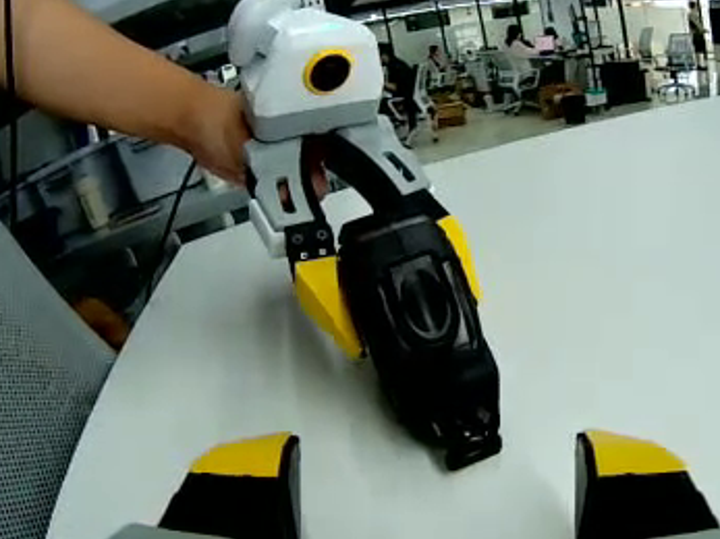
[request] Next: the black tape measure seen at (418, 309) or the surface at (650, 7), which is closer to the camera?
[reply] The black tape measure seen at (418, 309)
